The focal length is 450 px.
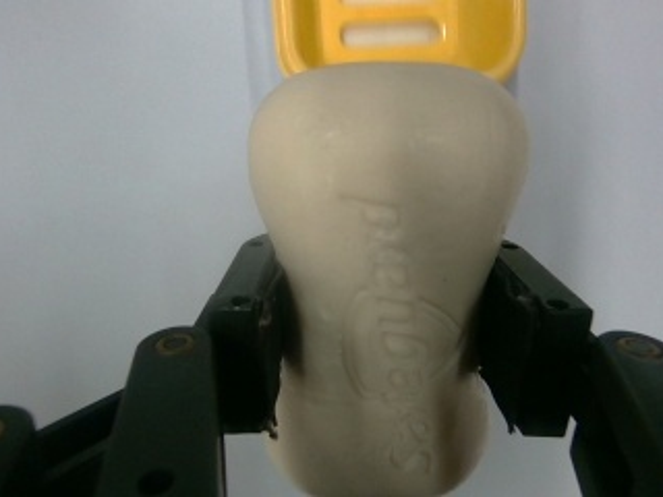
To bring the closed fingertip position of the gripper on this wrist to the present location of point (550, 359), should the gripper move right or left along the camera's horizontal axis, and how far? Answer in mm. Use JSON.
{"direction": "right", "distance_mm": 25}

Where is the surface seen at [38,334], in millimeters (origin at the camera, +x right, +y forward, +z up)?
(-136, 207, -40)

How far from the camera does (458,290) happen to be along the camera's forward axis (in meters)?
0.074

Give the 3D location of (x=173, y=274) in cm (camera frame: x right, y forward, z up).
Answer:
(-7.3, 20.7, -1.2)

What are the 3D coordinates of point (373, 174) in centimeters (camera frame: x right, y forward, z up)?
(0.6, 6.4, 1.0)

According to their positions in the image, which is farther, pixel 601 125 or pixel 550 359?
pixel 601 125

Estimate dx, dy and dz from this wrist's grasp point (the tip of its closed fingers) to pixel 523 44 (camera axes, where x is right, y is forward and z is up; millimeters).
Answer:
(63, 57, 86)

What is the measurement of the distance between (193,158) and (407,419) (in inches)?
6.29

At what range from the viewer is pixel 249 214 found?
20.6 centimetres

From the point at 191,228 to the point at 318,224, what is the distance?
0.150 m

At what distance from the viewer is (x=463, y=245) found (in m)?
0.071

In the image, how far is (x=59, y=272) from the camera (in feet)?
0.666

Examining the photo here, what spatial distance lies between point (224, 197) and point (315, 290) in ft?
0.469

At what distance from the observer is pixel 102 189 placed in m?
0.199

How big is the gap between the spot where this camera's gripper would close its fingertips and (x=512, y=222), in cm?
13.2

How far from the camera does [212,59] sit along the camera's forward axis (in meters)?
0.195

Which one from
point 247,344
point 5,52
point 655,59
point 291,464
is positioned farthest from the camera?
point 655,59

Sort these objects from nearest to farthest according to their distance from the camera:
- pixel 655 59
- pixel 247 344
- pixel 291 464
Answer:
pixel 247 344, pixel 291 464, pixel 655 59

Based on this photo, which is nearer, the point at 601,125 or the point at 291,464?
the point at 291,464

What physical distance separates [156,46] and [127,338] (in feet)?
0.433

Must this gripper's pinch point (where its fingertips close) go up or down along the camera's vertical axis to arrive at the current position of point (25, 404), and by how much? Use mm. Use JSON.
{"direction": "down", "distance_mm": 66}

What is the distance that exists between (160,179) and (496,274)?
0.538 feet

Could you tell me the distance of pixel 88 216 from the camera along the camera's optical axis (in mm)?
200

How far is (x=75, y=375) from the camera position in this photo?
211mm

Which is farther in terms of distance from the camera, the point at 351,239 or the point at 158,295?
the point at 158,295

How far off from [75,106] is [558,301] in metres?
0.203

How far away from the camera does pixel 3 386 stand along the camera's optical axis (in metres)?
0.209
